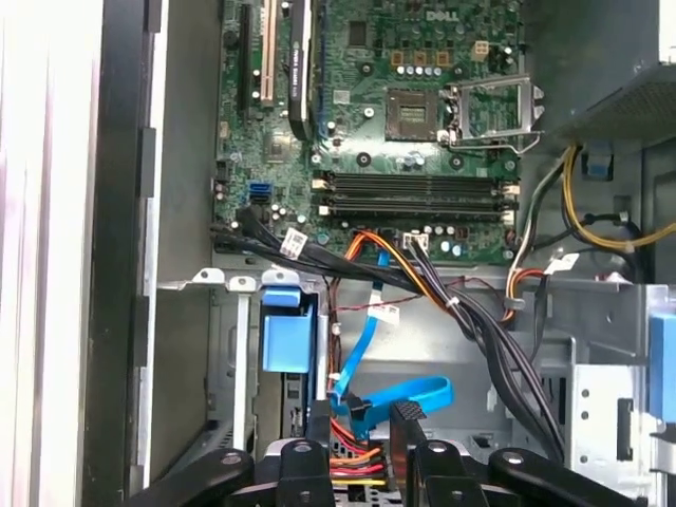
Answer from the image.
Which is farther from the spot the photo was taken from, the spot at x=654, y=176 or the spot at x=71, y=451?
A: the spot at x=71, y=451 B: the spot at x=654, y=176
B: the spot at x=654, y=176

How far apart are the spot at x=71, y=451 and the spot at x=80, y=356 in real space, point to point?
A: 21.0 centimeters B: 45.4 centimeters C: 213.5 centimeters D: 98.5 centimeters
A: 21.0 centimeters

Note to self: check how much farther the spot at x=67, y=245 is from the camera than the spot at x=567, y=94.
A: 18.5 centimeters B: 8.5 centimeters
B: 8.5 centimeters

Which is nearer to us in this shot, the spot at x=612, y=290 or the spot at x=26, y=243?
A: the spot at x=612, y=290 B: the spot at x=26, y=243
A: the spot at x=612, y=290

